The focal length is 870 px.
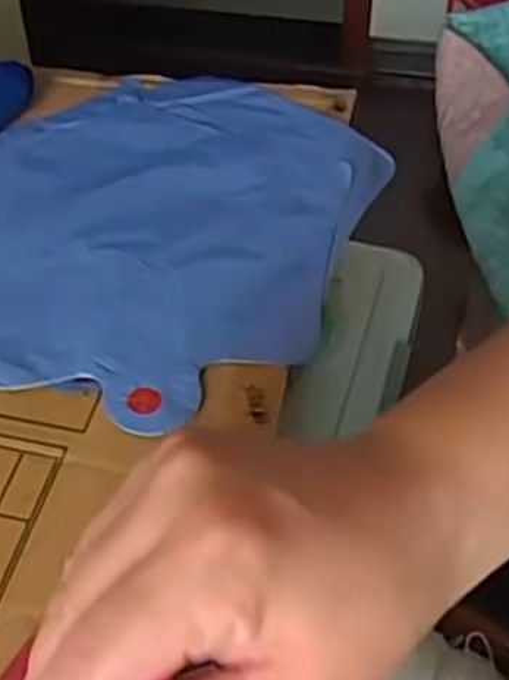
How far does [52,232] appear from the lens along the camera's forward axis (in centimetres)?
47.0

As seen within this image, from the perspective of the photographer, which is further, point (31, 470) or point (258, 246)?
point (258, 246)

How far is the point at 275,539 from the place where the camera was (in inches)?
7.70

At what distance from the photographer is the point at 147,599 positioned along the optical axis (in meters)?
0.191

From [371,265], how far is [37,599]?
2.437ft

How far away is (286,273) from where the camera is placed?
444 millimetres

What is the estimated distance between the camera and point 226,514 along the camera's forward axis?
19.4 centimetres

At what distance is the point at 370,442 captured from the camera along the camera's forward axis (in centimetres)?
24.7

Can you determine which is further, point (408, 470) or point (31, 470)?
point (31, 470)

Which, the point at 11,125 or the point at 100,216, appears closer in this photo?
the point at 100,216

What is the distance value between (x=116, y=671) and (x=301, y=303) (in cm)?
26.4

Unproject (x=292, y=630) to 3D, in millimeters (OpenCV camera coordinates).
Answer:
(8, 66, 198)

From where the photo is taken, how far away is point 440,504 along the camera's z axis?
0.752ft

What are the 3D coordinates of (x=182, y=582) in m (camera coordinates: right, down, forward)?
(-0.016, 0.052, 0.188)

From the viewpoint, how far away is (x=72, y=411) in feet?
1.247

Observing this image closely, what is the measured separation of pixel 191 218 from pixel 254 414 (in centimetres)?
14.0

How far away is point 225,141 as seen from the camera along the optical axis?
0.536 meters

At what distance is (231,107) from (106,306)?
0.654 ft

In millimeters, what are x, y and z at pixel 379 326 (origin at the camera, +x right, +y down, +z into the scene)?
(137, -15, 979)

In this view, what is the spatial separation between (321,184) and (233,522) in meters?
0.336

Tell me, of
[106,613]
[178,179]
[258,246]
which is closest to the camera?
[106,613]

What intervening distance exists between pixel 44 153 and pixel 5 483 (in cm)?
24.5

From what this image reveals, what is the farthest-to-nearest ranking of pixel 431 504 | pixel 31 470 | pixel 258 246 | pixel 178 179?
1. pixel 178 179
2. pixel 258 246
3. pixel 31 470
4. pixel 431 504
